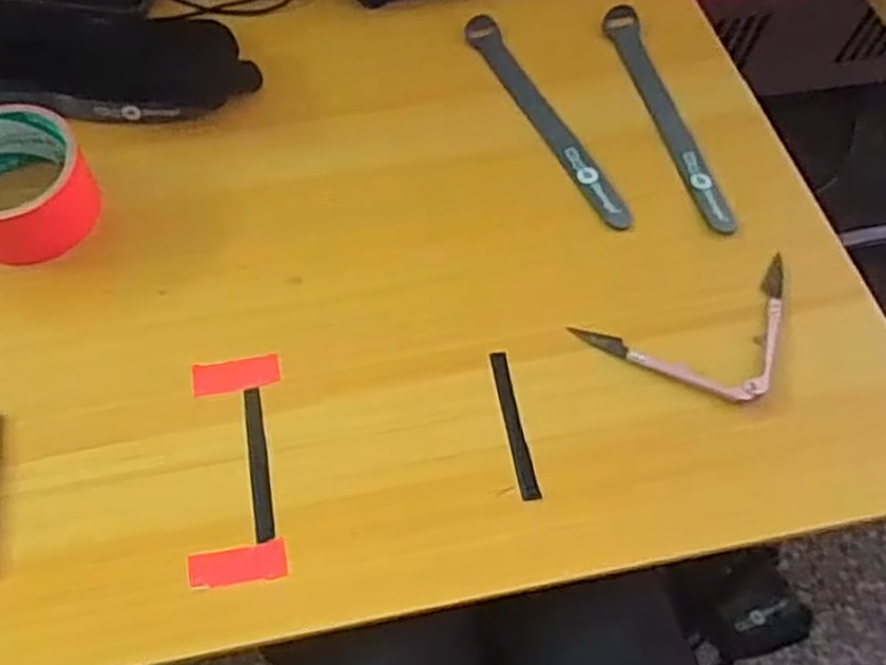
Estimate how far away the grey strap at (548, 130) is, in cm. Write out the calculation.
Endpoints: (471, 18), (629, 228)
Actual span ≈ 17.7 cm
Apparent span = sqrt((629 - 471)^2 + (228 - 18)^2) = 263 px
Focal length ≈ 790 px
Distance = focal length * actual span / apparent span = 790 * 17.7 / 263 = 53.2 cm
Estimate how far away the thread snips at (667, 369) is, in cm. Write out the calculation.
Endpoints: (570, 334), (782, 258)
Actual span ≈ 12.7 cm
Apparent span = sqrt((782 - 570)^2 + (334 - 258)^2) = 225 px
Distance = focal length * actual span / apparent span = 790 * 12.7 / 225 = 44.6 cm
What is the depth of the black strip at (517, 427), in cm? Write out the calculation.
Endpoints: (494, 352), (533, 501)
Actual span ≈ 8.3 cm
Apparent span = sqrt((533 - 494)^2 + (501 - 352)^2) = 154 px
Distance = focal length * actual span / apparent span = 790 * 8.3 / 154 = 42.6 cm
